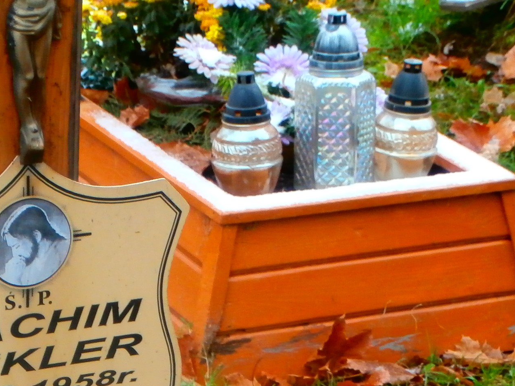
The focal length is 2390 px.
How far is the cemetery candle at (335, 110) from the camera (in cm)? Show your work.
Endpoints: (337, 11), (333, 186)
Real size ≈ 27.3 cm
Apparent size = √((337 - 333)² + (186 - 11)²) = 175 px
Depth = focal length · real size / apparent size = 2390 · 27.3 / 175 = 372.8 cm
